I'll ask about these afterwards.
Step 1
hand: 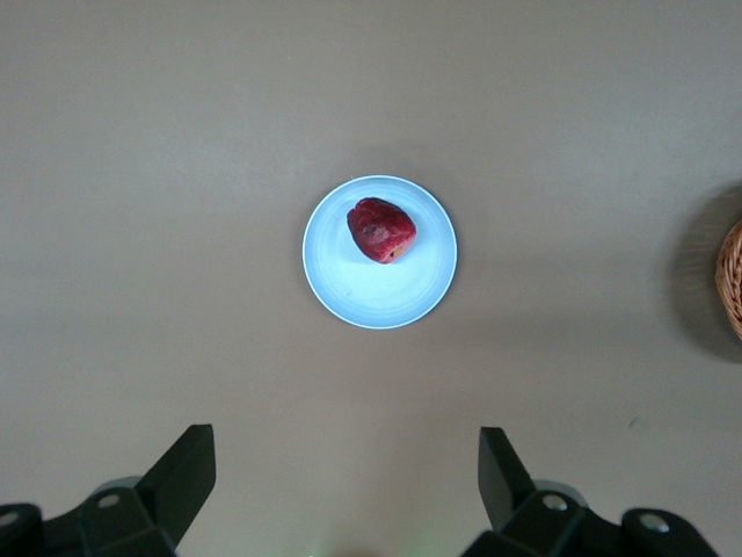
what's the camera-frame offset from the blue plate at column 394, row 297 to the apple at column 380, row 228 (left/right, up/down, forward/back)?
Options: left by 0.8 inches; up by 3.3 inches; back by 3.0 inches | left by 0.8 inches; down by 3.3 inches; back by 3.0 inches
left by 0.8 inches; up by 3.3 inches; back by 3.0 inches
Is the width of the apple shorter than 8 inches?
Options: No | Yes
Yes
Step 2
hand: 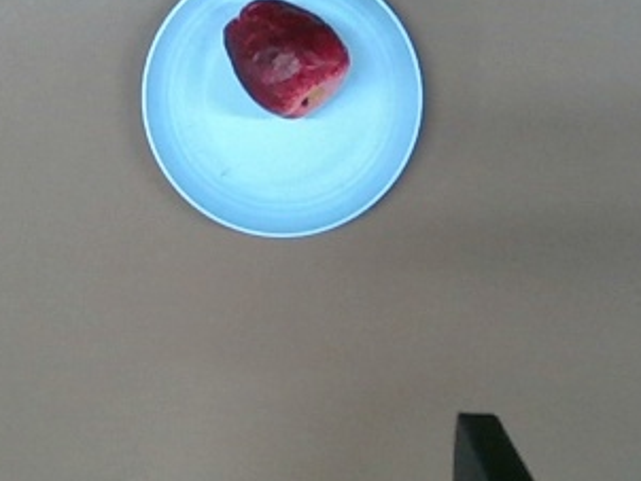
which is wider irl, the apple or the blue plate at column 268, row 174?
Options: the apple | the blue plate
the blue plate
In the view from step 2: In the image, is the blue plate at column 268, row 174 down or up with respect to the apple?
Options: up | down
down
